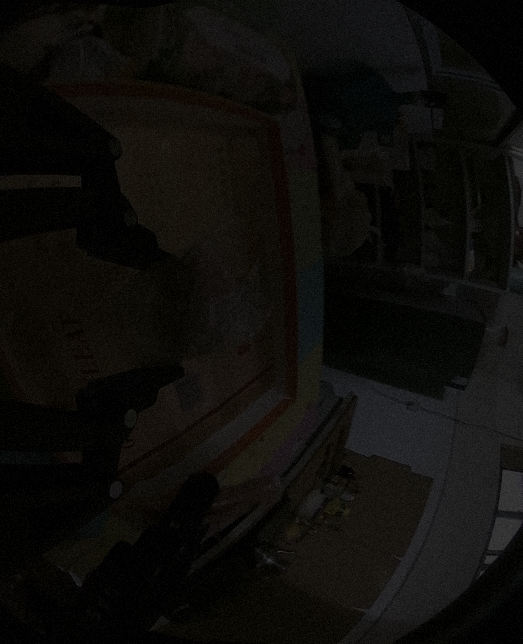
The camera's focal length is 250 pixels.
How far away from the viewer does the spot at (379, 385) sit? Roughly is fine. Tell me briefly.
1.8 m, roughly.

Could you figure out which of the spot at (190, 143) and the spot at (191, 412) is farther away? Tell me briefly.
the spot at (191, 412)

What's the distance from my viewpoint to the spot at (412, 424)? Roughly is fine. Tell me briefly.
About 1.3 m.

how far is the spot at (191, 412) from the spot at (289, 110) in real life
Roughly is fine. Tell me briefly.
roughly 0.3 m

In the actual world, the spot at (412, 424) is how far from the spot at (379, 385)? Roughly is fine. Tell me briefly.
Around 0.5 m.

